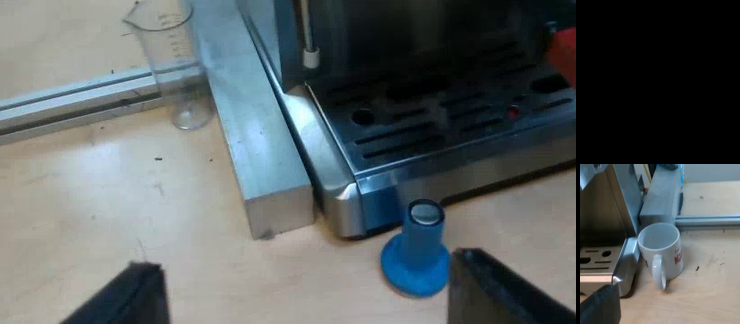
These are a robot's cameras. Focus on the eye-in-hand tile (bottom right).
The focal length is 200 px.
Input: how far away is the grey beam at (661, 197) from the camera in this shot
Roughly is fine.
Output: In camera coordinates, the grey beam at (661, 197) has a depth of 53 centimetres.
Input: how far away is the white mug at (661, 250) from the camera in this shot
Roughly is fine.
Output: In camera coordinates, the white mug at (661, 250) has a depth of 37 centimetres.
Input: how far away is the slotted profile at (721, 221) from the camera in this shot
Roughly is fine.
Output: In camera coordinates, the slotted profile at (721, 221) has a depth of 52 centimetres.
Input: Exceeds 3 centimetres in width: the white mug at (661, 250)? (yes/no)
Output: yes
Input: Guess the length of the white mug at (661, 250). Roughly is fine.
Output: The true length of the white mug at (661, 250), not its pixel size, is 12 centimetres.
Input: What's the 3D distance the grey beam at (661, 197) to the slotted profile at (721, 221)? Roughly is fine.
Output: distance from the grey beam at (661, 197) to the slotted profile at (721, 221) is roughly 17 centimetres
